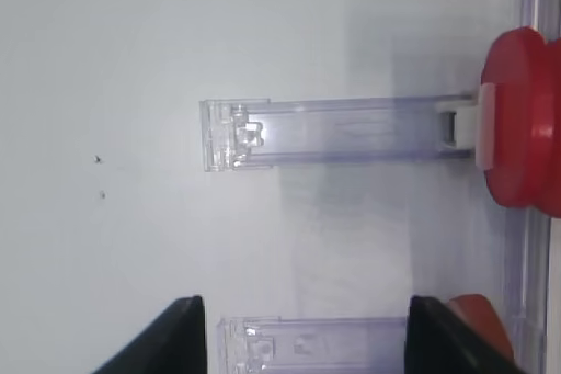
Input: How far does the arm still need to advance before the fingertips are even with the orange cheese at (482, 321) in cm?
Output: 10.1
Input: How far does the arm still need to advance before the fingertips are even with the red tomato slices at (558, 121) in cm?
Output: 11.2
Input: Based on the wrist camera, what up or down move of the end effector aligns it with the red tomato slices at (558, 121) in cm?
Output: up 1.7
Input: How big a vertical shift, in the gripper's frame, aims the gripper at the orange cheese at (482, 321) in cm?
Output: down 7.2
